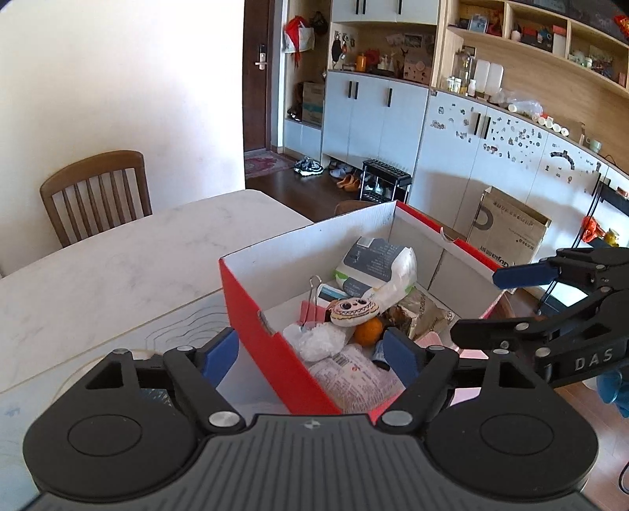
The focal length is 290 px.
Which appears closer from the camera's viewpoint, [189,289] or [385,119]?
[189,289]

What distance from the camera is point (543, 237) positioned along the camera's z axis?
1239 mm

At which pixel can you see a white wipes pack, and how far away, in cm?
[377, 263], 36.0 cm

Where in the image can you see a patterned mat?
[185, 326]

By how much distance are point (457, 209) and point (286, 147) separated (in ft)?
6.60

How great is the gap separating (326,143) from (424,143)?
1.04m

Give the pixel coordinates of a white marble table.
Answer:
(118, 260)

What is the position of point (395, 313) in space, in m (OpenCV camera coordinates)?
(0.104, 0.064, 0.351)

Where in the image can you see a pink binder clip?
(311, 311)

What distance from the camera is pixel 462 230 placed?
5.950ft

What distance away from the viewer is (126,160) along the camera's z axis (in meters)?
0.88

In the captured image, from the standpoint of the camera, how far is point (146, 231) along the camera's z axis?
51.7cm

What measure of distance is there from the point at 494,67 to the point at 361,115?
1123 millimetres

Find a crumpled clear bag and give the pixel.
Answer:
(315, 340)

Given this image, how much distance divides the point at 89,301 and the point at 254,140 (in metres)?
3.05

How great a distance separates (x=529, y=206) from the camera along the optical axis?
54.03 inches

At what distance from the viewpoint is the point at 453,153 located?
1656 millimetres

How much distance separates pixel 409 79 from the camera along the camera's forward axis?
1769 millimetres

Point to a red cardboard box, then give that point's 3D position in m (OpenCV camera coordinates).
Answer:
[252, 311], at (-0.053, 0.044, 0.260)

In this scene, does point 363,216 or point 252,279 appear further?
point 363,216

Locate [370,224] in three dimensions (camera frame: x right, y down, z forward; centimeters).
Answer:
(8.7, -5.4, 42.3)

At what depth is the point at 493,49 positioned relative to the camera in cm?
130.0

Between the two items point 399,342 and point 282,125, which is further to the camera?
point 282,125
